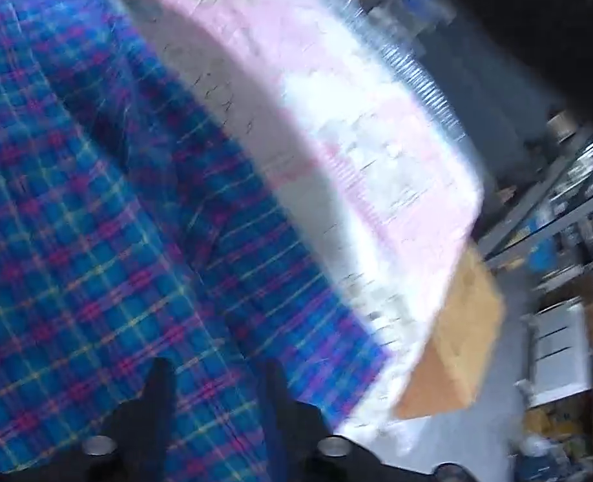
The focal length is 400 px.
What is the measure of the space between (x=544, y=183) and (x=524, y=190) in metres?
0.120

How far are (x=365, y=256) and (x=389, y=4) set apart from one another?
173.8cm

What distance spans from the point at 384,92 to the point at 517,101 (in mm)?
1562

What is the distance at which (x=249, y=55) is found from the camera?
41.8 cm

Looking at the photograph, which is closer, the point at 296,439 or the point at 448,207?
the point at 296,439

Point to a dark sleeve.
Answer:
[569, 24]

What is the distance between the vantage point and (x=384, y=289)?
0.366 metres

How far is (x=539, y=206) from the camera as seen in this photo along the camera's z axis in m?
1.579

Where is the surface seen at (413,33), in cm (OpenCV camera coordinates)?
(60.7, -98.8, 167.8)

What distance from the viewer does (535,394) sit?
7.235 feet

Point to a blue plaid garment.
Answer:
(33, 166)

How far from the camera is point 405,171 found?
51.1 cm

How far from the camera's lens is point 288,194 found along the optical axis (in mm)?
339

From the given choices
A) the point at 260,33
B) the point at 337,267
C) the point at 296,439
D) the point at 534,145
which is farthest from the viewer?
the point at 534,145

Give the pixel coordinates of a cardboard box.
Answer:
(454, 347)

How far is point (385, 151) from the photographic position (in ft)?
1.642

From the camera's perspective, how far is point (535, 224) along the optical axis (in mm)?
1611

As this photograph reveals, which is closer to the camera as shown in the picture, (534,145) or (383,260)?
(383,260)

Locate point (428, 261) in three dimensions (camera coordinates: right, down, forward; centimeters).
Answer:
(15.5, 2.2, 44.5)

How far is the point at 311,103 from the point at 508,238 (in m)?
1.543
